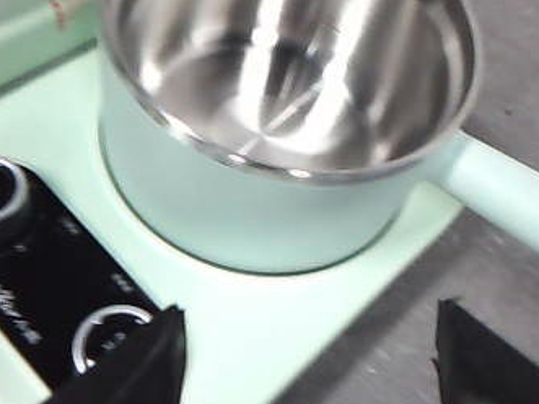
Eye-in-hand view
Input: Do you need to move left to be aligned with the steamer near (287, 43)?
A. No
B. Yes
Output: B. Yes
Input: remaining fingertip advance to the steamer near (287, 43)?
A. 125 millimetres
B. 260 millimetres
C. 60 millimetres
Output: B. 260 millimetres
